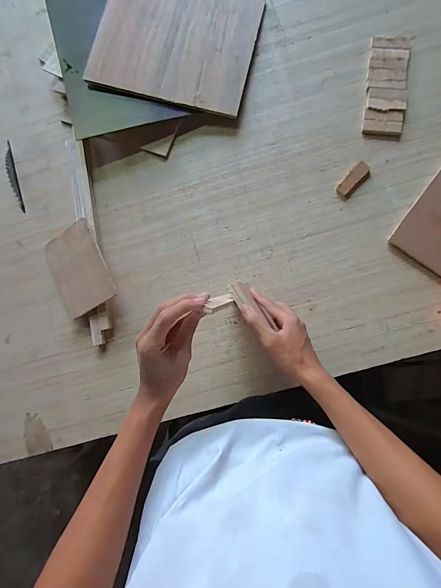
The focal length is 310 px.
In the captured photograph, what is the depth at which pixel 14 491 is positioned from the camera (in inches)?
56.73

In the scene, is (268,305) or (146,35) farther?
(146,35)

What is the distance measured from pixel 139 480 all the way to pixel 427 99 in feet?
2.512

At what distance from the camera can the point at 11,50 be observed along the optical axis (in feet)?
2.105

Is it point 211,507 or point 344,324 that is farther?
point 344,324

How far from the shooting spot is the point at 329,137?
1.885 feet

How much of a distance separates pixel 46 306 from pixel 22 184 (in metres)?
0.253

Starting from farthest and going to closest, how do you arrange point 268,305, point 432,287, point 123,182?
point 123,182, point 432,287, point 268,305

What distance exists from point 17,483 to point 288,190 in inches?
65.99

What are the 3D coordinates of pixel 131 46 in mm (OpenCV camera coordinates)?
(-165, -460, 574)

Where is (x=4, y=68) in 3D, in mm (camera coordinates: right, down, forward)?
(-445, -465, 638)

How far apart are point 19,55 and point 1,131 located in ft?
0.544

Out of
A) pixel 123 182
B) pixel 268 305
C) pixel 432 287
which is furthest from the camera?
pixel 123 182

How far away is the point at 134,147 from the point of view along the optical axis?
603 millimetres

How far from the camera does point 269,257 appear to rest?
1.879ft

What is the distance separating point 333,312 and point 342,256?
10.3 centimetres

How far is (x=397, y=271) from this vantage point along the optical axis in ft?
1.805

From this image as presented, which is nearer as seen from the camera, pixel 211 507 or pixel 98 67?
pixel 211 507

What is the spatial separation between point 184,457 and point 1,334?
17.37 inches

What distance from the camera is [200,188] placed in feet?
1.936

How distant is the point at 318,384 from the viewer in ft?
1.363

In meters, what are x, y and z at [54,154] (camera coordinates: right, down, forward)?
(-0.329, -0.276, 0.616)

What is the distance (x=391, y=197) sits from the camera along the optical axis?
55.8 centimetres
